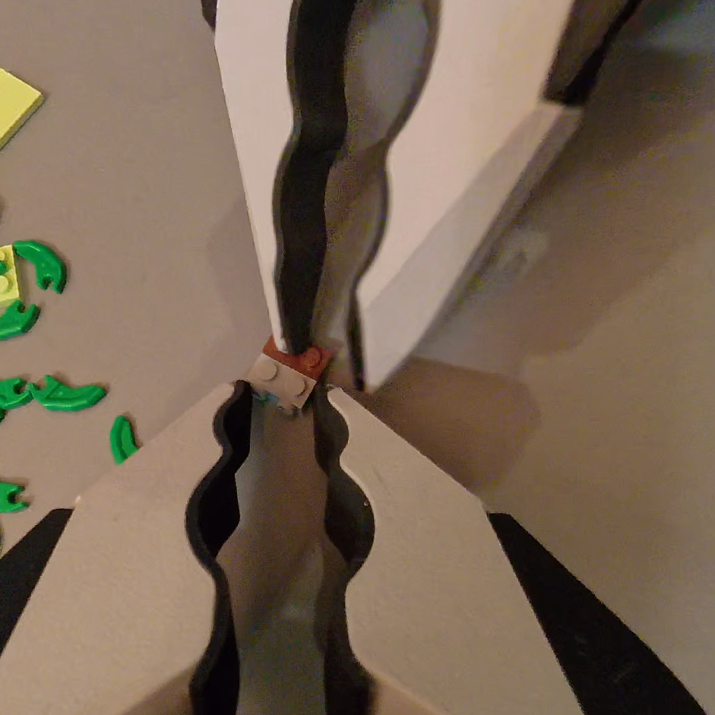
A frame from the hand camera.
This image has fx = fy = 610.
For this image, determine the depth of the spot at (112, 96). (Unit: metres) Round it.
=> 0.19 metres
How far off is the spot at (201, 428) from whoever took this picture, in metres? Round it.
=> 0.11 metres
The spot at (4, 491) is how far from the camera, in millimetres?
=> 138 millimetres
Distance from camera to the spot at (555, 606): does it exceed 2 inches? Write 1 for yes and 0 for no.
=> 1
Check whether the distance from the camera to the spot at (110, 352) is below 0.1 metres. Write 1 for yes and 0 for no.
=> 0
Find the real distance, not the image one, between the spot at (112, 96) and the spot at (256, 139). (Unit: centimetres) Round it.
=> 9 centimetres
